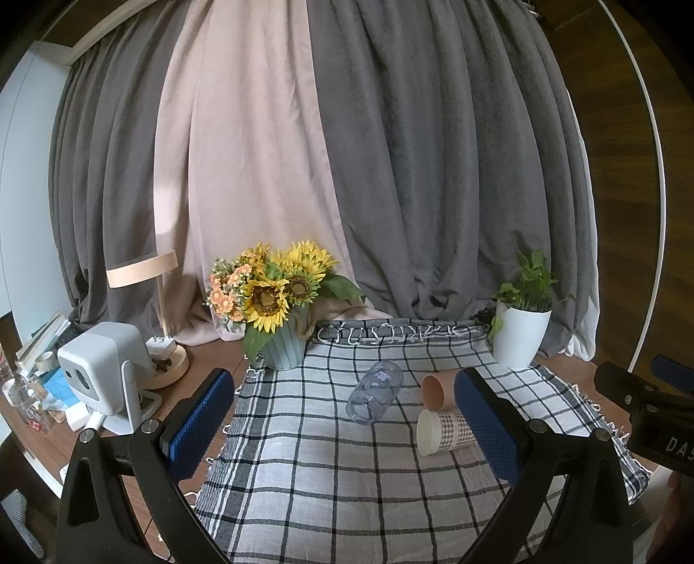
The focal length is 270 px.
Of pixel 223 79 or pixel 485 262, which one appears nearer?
pixel 223 79

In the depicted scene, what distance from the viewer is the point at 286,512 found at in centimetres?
25.6

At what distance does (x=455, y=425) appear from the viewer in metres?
0.333

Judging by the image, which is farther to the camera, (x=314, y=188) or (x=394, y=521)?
(x=314, y=188)

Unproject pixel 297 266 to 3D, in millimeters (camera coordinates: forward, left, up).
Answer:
(512, 91, 54)

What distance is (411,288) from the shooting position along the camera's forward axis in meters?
0.668

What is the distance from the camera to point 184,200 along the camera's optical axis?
23.25 inches

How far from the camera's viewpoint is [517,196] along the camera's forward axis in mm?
523

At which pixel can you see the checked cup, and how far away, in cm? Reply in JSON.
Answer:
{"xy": [442, 431], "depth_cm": 32.5}

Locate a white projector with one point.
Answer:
[101, 372]

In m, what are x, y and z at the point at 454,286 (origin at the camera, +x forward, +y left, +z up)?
(0.626, -0.275, 0.020)

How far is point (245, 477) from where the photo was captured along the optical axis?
0.305 metres

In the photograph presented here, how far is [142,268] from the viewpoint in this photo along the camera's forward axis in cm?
42.4

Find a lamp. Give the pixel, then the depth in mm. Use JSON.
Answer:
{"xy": [145, 269], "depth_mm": 427}

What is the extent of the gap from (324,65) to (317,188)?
36.0 centimetres

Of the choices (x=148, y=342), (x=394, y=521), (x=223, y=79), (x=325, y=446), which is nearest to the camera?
(x=394, y=521)

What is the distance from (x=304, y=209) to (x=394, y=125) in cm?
29.3

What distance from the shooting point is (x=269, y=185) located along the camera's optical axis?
0.586 meters

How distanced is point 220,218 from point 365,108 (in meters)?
0.422

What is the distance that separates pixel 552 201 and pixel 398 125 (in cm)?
42.2
